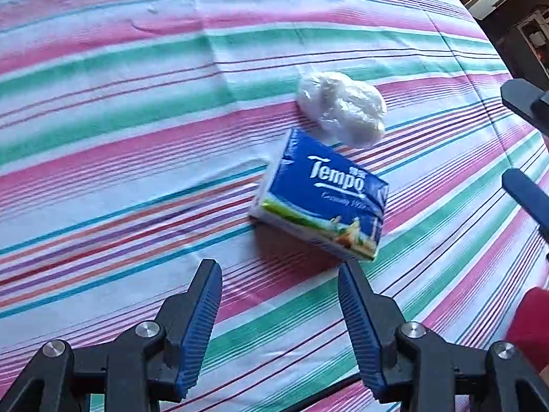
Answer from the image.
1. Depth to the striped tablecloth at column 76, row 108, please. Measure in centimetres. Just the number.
15.7
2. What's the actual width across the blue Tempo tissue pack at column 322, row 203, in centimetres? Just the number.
5.3
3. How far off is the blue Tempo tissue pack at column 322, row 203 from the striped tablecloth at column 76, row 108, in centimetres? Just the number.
15.0
